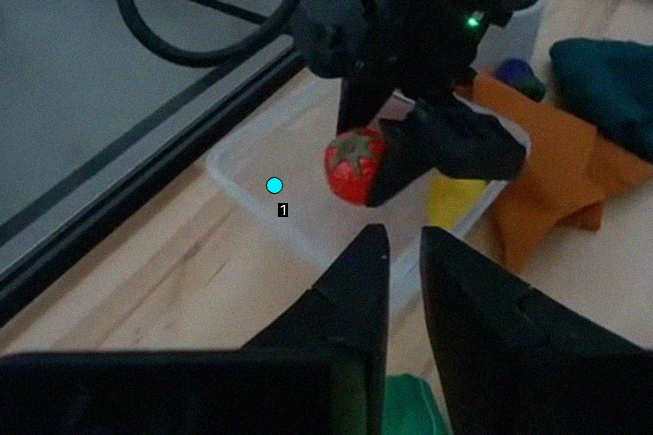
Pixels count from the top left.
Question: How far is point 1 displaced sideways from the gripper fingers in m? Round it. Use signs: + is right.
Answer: -0.08

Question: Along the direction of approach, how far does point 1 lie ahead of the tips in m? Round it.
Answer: 0.28

